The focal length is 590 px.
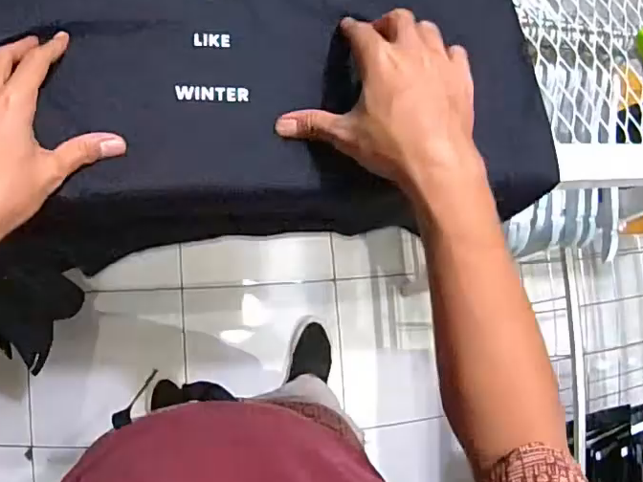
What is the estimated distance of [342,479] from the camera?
13.69 inches

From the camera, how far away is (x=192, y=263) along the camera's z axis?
1.45 meters

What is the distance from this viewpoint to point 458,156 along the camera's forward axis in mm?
352

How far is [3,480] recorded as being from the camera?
3.926 ft

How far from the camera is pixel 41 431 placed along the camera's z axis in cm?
128.2

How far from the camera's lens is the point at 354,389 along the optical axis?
60.05 inches

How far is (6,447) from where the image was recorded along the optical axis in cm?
128.7

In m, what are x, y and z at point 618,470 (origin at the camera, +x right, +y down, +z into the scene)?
(0.497, 0.371, 0.820)

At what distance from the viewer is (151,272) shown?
4.585ft

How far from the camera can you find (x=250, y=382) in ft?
4.68

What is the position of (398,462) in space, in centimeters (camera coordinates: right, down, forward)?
(24.4, 64.0, 162.3)

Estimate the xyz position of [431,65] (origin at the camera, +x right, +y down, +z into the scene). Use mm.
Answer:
(78, -116, 382)
